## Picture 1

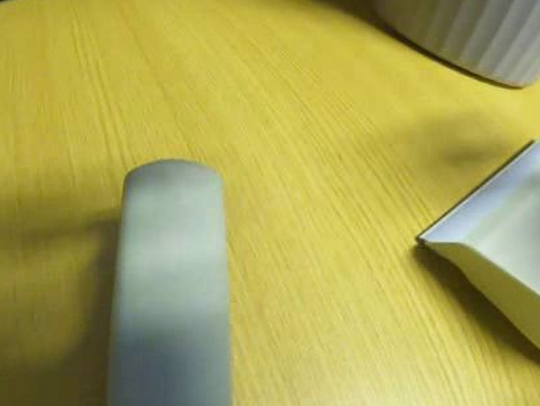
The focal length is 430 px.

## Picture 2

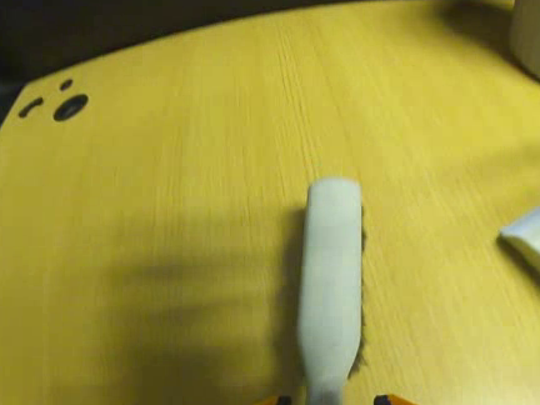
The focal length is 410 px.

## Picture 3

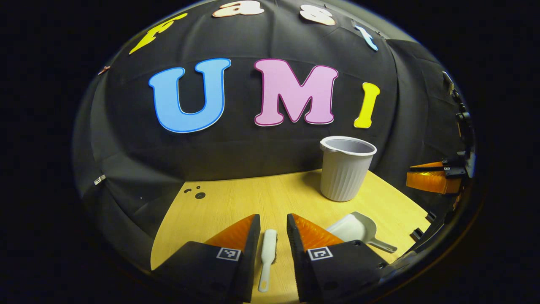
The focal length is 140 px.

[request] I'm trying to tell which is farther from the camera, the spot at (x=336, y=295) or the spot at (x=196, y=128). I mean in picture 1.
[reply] The spot at (x=196, y=128).
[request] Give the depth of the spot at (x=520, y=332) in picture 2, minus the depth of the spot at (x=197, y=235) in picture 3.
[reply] -127 mm.
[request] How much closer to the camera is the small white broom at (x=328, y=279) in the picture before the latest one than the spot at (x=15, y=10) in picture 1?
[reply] 124 mm.
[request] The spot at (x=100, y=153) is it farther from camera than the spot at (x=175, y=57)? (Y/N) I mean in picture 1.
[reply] N.
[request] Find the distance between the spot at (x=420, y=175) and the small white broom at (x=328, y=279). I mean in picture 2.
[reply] 162 mm.
